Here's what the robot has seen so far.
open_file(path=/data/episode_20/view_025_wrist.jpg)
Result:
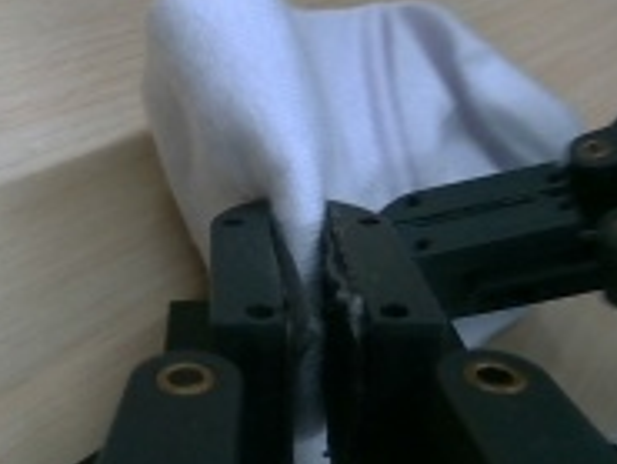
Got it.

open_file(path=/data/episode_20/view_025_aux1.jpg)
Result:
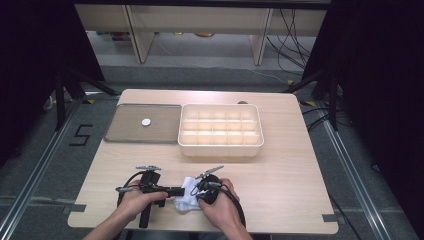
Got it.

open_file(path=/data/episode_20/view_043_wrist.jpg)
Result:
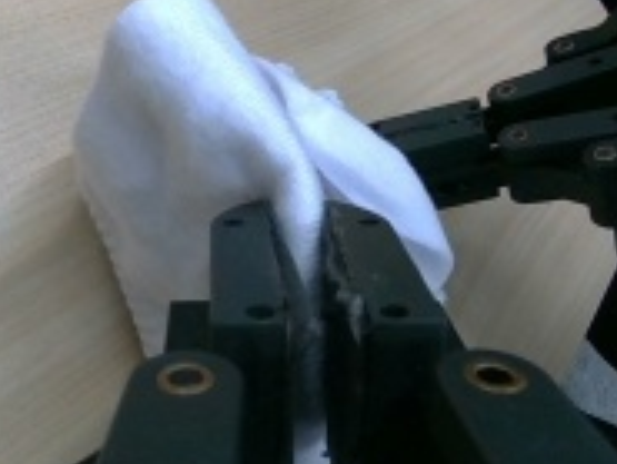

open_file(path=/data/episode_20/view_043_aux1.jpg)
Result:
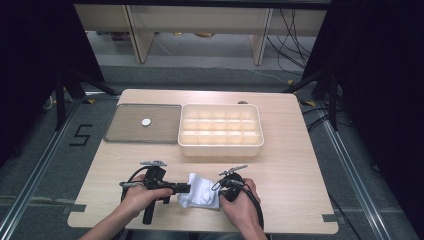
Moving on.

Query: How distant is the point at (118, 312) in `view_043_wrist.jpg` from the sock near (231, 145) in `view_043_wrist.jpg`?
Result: 0.064 m.
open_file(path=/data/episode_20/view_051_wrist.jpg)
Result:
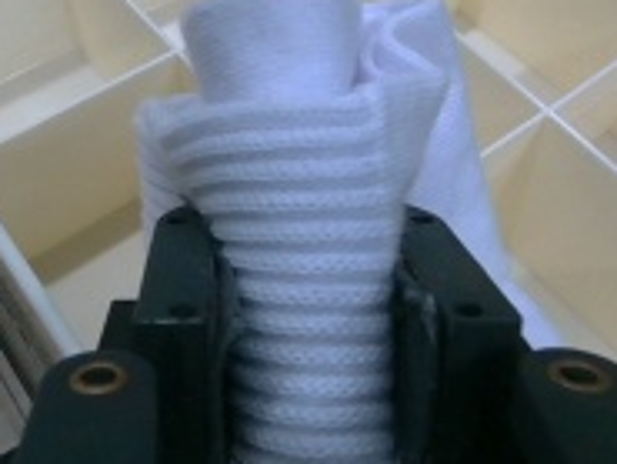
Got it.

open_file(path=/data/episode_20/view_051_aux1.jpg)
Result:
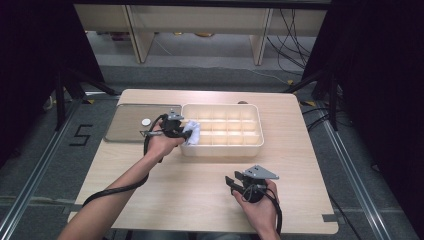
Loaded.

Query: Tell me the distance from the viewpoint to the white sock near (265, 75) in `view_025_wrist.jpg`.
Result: 0.107 m.
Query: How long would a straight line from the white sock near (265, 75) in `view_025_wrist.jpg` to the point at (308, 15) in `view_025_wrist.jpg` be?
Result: 0.075 m.
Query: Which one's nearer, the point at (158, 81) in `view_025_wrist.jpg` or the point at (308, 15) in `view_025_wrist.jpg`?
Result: The point at (158, 81) in `view_025_wrist.jpg`.
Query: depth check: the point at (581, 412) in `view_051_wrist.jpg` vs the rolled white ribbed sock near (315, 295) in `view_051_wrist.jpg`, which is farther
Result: The rolled white ribbed sock near (315, 295) in `view_051_wrist.jpg`.
